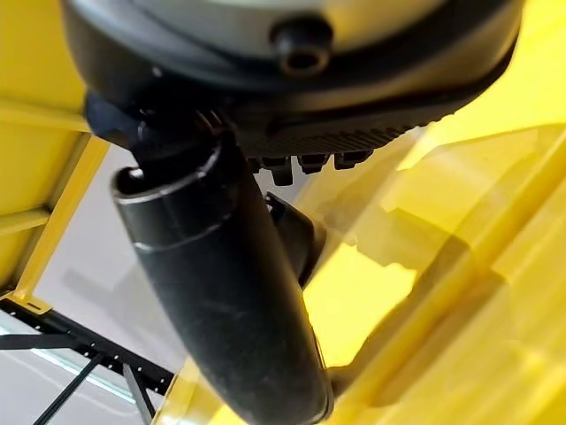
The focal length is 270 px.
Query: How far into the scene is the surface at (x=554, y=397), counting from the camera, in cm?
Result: 7.3 centimetres
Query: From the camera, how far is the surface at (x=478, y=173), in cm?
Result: 10.9 centimetres
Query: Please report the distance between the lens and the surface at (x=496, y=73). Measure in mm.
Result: 55 millimetres
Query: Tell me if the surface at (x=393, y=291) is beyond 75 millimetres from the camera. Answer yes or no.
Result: yes
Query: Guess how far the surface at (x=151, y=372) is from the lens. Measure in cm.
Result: 62.8 centimetres
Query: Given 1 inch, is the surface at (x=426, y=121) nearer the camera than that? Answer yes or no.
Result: no
